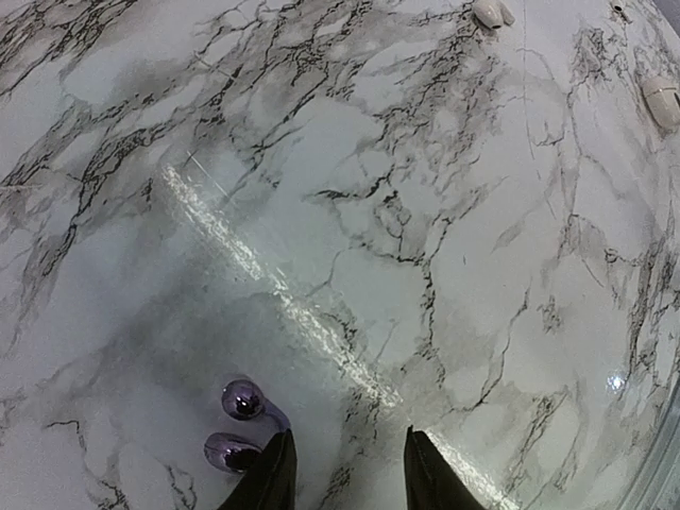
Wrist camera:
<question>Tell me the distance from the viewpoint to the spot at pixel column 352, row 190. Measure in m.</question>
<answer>0.124</answer>
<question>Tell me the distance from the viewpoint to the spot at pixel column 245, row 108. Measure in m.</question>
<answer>0.118</answer>
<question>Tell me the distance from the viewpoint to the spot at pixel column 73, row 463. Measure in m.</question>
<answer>0.086</answer>
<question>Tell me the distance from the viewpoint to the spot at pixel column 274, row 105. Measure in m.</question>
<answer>0.121</answer>
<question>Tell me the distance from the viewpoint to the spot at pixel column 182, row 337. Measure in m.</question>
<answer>0.104</answer>
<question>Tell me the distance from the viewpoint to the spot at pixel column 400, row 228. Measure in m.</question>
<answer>0.127</answer>
